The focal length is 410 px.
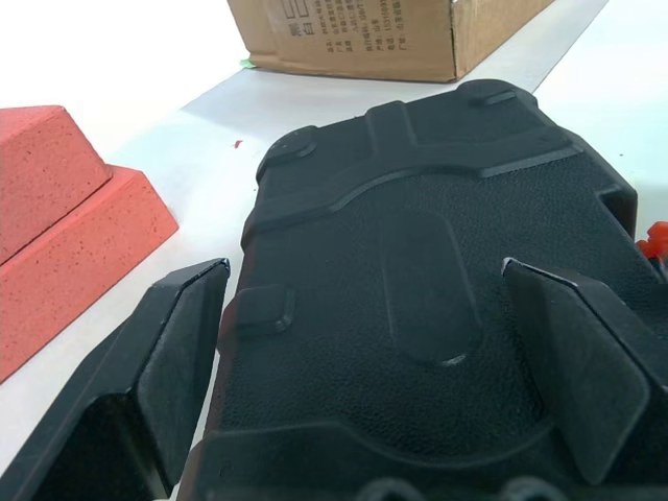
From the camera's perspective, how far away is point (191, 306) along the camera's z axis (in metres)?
0.08

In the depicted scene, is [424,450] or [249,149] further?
[249,149]

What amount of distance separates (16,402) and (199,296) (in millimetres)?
194

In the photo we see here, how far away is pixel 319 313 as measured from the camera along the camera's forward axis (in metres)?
0.11

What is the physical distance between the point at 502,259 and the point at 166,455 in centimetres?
8.9

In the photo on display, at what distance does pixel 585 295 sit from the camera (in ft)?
0.24

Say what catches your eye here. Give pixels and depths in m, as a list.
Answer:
- textured lid (418,261): 0.113 m

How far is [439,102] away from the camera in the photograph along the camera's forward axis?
174 mm

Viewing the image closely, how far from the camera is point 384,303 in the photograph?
106mm

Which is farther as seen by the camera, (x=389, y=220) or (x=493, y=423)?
(x=389, y=220)

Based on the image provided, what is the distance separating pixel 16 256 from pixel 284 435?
199 mm

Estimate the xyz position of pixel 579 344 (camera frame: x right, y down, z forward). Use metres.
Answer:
(0.042, 0.016, 0.071)

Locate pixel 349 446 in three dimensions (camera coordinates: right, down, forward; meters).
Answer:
(0.003, 0.038, 0.080)

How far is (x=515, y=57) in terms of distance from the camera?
33.4 cm

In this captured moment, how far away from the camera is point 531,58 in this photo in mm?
324

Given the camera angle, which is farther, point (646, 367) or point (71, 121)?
point (71, 121)

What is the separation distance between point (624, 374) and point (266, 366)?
0.235ft

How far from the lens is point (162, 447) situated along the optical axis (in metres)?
0.07
